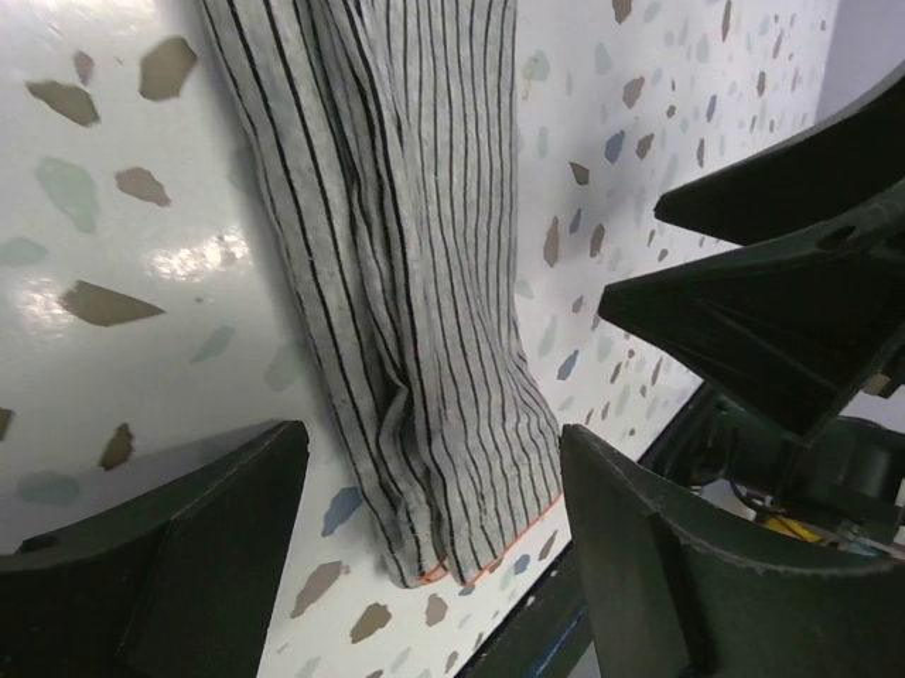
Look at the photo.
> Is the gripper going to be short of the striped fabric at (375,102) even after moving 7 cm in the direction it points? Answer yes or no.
No
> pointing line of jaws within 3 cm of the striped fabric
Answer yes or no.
No
